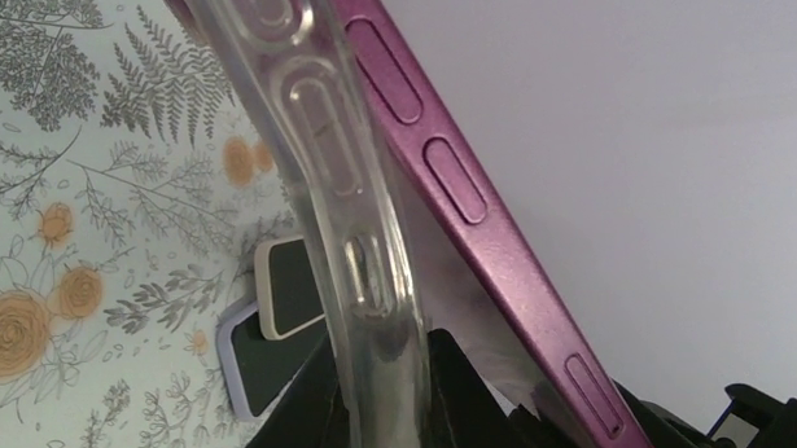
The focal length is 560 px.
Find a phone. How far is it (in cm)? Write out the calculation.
Location: (289, 301)
Opposite edges: (272, 241), (295, 333)
Size in the image = sqrt((295 - 272)**2 + (333 - 241)**2) = 95 px
Actual size ~ 7.8 cm
Depth = focal length * actual size / size in the image = 560 * 7.8 / 95 = 46.0 cm
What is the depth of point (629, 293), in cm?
70.6
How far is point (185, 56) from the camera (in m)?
0.406
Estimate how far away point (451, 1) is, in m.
0.727
